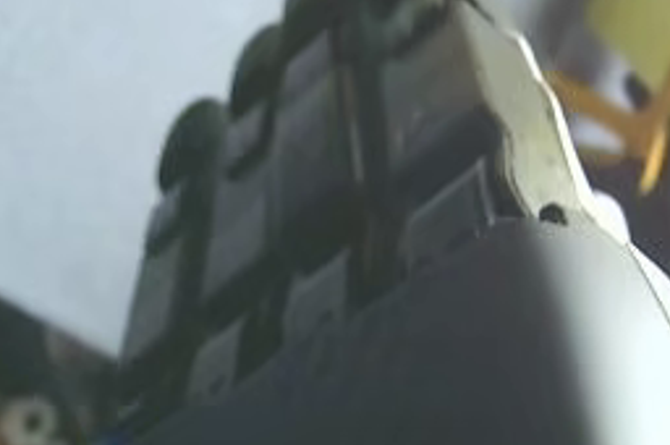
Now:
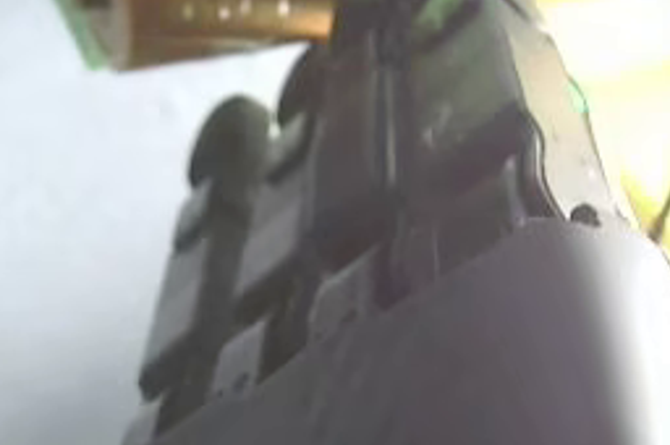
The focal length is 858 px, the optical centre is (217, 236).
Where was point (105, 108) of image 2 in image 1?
out of view
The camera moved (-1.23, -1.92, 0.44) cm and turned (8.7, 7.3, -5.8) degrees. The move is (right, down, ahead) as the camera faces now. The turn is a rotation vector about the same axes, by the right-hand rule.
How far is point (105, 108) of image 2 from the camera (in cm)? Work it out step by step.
Match in image 1: out of view, so can't triangulate
Depth by eye ~ 29.9 cm
